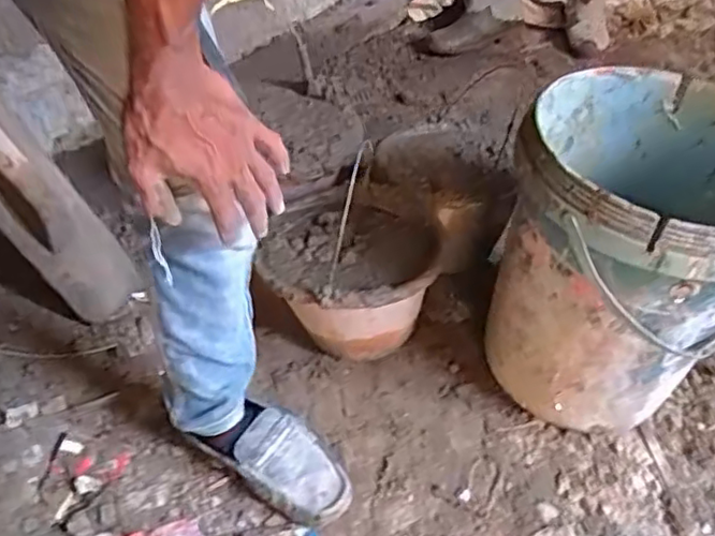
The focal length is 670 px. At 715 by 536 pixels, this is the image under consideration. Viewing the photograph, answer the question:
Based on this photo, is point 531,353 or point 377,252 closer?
point 531,353

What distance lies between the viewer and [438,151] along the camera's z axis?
1.024 metres

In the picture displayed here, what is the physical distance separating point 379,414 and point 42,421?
0.449 meters

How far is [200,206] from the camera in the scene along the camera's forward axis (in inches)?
23.81

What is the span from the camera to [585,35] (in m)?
1.561

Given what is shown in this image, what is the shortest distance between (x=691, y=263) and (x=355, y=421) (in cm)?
47.3

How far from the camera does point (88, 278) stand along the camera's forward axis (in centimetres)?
101.2

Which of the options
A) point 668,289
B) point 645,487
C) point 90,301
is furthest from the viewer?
point 90,301

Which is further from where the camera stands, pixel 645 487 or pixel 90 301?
pixel 90 301

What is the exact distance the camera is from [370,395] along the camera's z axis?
36.54 inches

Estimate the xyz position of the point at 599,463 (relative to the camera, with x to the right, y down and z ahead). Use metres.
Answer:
(0.307, 0.248, 0.839)

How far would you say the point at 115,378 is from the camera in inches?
38.17

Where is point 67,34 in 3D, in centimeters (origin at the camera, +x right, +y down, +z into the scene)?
(-22.4, -18.0, 53.2)

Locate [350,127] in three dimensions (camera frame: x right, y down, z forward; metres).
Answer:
(-0.010, -0.218, 1.051)

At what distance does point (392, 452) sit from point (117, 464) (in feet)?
1.154

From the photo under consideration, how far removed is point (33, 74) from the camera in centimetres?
117.8

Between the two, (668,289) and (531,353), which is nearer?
(668,289)

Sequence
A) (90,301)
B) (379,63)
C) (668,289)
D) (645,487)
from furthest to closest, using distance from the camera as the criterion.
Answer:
(379,63) → (90,301) → (645,487) → (668,289)

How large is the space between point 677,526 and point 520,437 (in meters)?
0.207

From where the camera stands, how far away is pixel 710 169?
2.710 feet

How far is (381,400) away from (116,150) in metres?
0.509

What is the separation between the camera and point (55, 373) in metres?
0.973

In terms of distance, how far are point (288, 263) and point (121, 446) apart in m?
0.324
